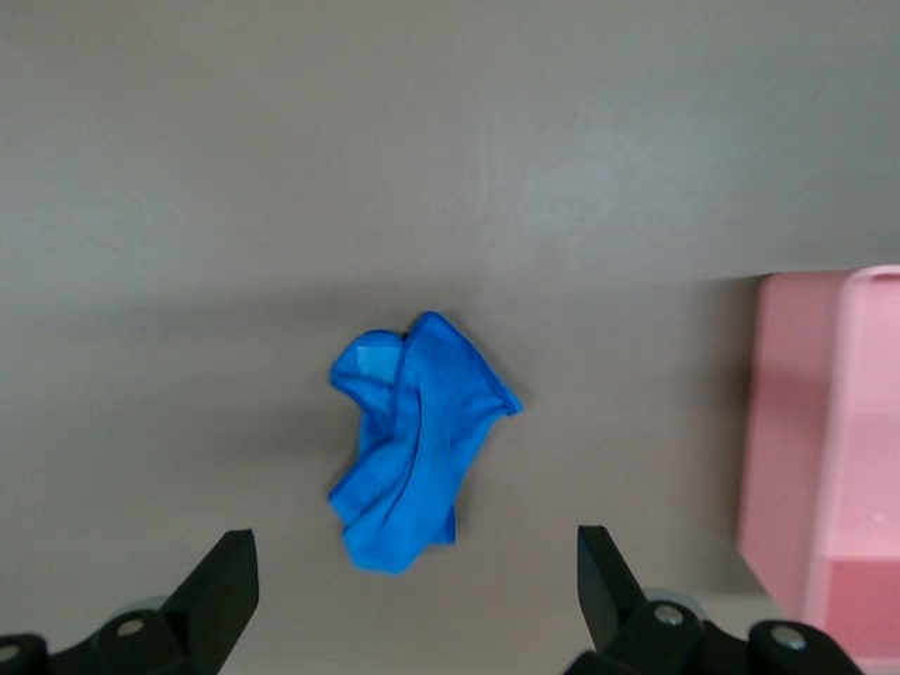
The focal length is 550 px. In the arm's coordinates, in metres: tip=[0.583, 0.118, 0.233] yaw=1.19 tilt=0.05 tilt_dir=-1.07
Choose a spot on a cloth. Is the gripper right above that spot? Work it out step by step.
Cloth: at (426, 393)
Going straight down, the gripper lands at: (444, 378)
Error right in the picture ≈ -0.012 m
Error up in the picture ≈ -0.008 m
Picture right, in the arm's axes = (cos(yaw), sin(yaw)) = (cos(1.19), sin(1.19)) = (0.372, 0.928)
Picture up, in the arm's axes = (-sin(yaw), cos(yaw)) = (-0.928, 0.372)
Move = error right × picture right + error up × picture up = -0.012 × (0.372, 0.928) + (-0.008) × (-0.928, 0.372) = (0.003, -0.014) m
New position = tip + move = (0.583, 0.118) + (0.003, -0.014) = (0.586, 0.104) m
Distance to move = √(0.003² + (-0.014)²) = 0.014 m
Lined up (within 0.02 m)? 0.014 < 0.02, so yes
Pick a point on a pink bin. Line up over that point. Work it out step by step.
Pink bin: at (820, 499)
Going straight down, the gripper lands at: (444, 378)
Error right in the picture ≈ 0.218 m
Error up in the picture ≈ -0.058 m
Picture right, in the arm's axes = (cos(yaw), sin(yaw)) = (cos(1.19), sin(1.19)) = (0.372, 0.928)
Picture up, in the arm's axes = (-sin(yaw), cos(yaw)) = (-0.928, 0.372)
Move = error right × picture right + error up × picture up = 0.218 × (0.372, 0.928) + (-0.058) × (-0.928, 0.372) = (0.135, 0.181) m
New position = tip + move = (0.583, 0.118) + (0.135, 0.181) = (0.718, 0.299) m
Distance to move = √(0.135² + 0.181²) = 0.226 m
Lined up before moving (within 0.02 m)? 0.226 ≥ 0.02, so no
